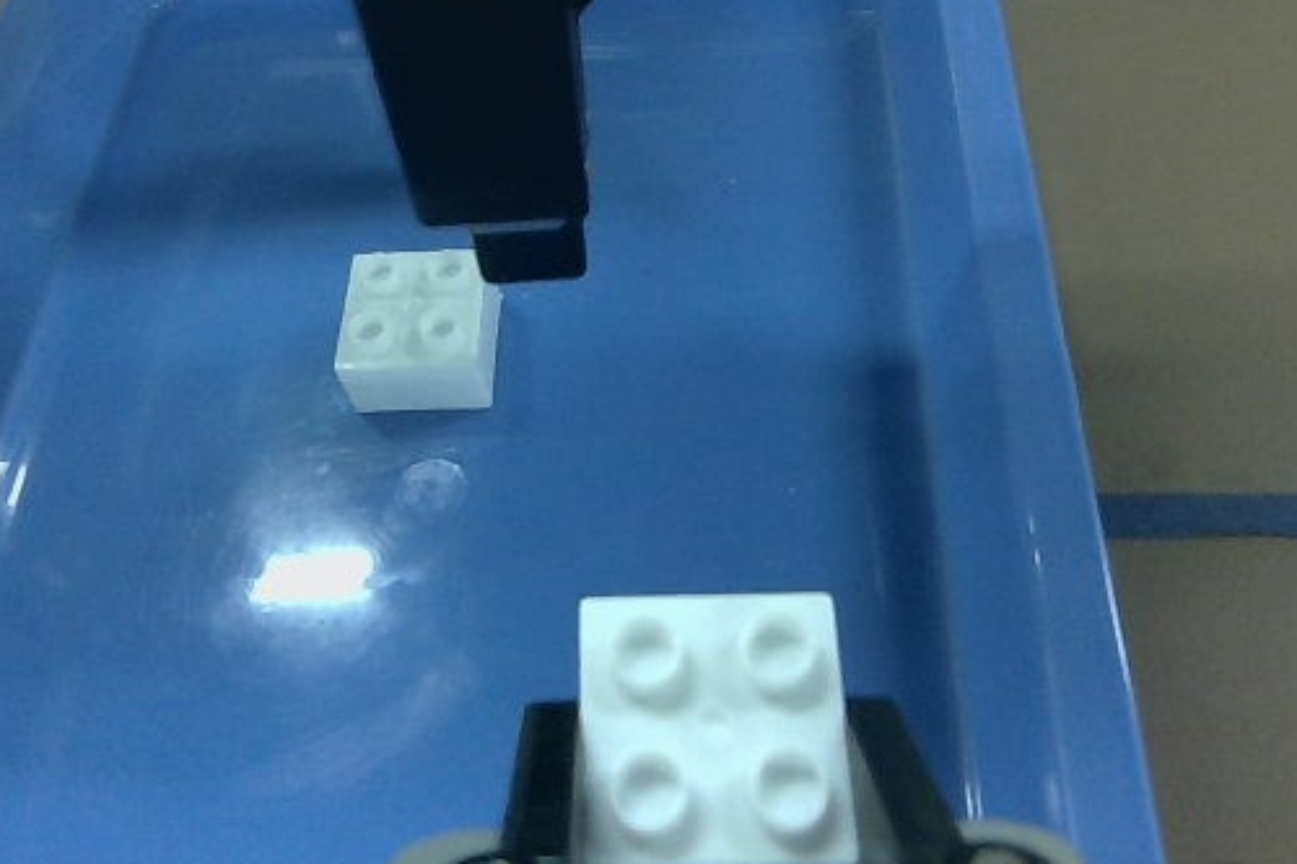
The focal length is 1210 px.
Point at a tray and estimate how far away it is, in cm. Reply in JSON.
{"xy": [162, 634], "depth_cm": 25.4}
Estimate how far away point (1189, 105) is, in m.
0.310
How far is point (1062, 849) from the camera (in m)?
0.153
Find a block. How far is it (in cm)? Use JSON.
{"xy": [714, 758], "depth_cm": 14.0}
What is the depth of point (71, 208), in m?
0.324
